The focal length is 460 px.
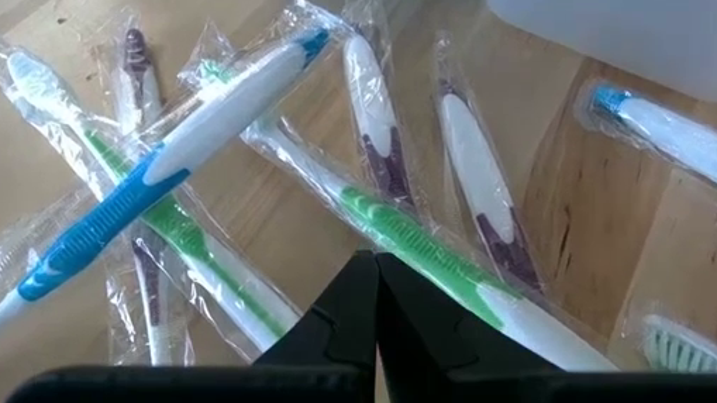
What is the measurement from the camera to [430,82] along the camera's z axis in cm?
18.9

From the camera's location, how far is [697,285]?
15.4 centimetres

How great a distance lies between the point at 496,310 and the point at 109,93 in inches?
6.51

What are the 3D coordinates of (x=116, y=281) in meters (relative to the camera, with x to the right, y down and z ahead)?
(-0.077, 0.025, 0.140)

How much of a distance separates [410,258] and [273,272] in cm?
4.4

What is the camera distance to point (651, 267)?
0.156 meters

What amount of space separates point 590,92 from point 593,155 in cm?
3.1

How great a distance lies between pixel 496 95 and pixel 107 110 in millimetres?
155

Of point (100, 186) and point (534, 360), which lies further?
point (100, 186)

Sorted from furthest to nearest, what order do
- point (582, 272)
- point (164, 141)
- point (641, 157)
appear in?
point (641, 157) → point (582, 272) → point (164, 141)

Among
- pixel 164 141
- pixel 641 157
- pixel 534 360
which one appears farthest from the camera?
pixel 641 157

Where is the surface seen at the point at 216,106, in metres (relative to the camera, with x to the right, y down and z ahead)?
(-0.043, -0.029, 0.136)

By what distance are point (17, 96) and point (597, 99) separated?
0.718 feet

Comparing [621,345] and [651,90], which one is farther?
[651,90]

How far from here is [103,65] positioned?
0.616 feet

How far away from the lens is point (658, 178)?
0.565 feet

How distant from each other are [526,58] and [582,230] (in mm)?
79

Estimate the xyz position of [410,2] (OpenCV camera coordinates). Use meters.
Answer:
(0.024, -0.092, 0.213)

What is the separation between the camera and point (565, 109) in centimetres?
18.5

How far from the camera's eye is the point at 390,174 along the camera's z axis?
16.2 cm

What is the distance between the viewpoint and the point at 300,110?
0.180 meters

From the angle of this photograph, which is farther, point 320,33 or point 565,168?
point 565,168

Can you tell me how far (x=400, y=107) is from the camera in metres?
0.183
